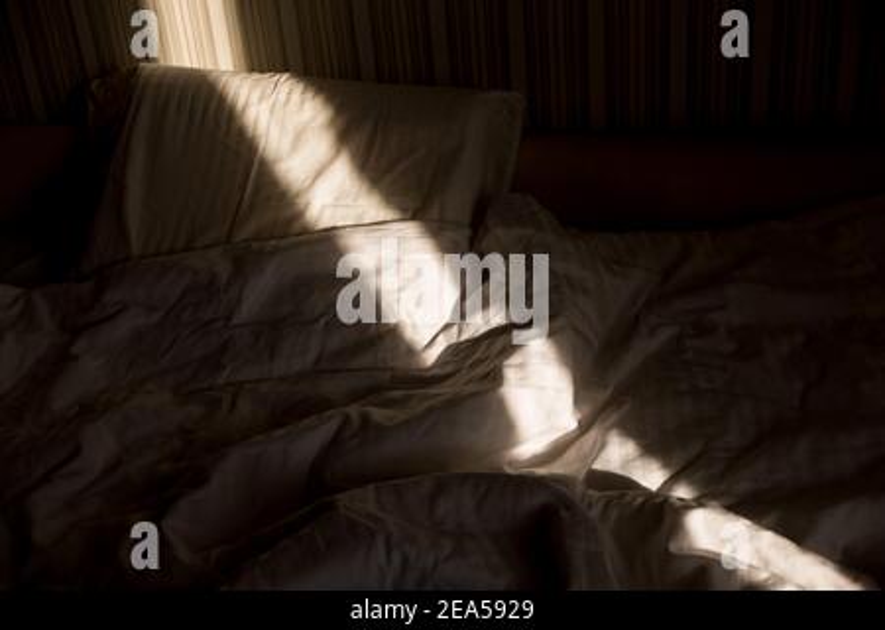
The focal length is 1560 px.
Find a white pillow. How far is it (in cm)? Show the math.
Pixel: (294, 160)
Edge pixels: (113, 176), (518, 136)
Apparent span = √((518 − 113)² + (176 − 136)²) = 407 px
Physical span ≈ 65.0 cm
Distance from the camera = focal length × physical span ÷ apparent span = 1560 × 65.0 ÷ 407 = 249.1 cm
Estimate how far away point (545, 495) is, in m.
1.800
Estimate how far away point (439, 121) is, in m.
2.476
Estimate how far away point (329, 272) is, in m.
2.314
